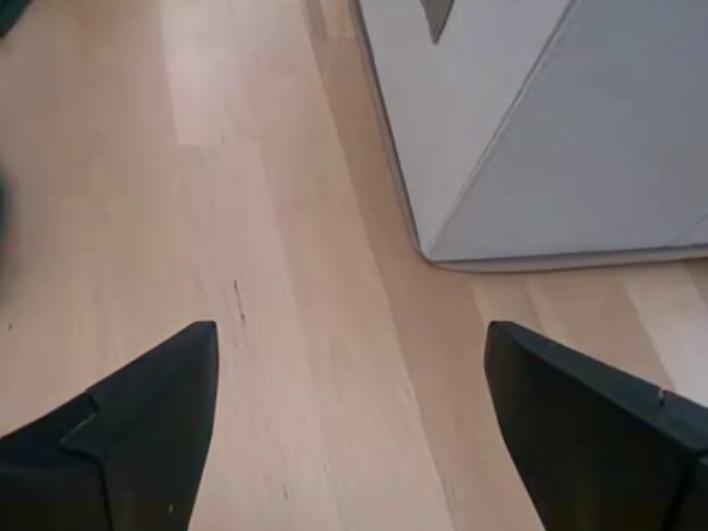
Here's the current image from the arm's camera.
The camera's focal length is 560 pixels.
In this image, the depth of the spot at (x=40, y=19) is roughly 0.33 metres.
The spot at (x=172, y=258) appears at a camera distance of 0.28 metres.
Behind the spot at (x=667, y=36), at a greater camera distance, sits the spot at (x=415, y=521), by 0.06 metres.
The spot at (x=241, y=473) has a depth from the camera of 0.24 metres.
